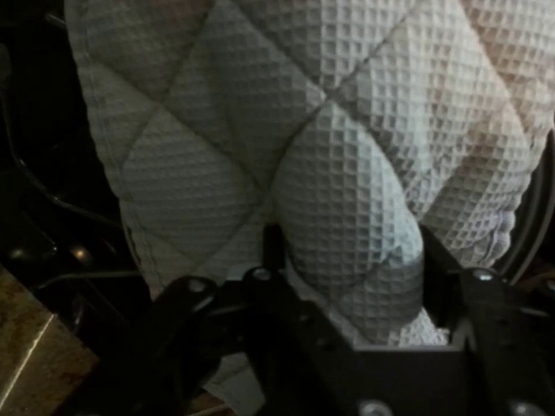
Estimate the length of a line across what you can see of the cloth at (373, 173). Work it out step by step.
True size ~ 15.6 cm
Edges: (106, 173), (531, 173)
Size in the image = 531 - 106 = 425 px
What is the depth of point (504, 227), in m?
0.173
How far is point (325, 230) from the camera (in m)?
0.136
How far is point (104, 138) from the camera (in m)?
0.154
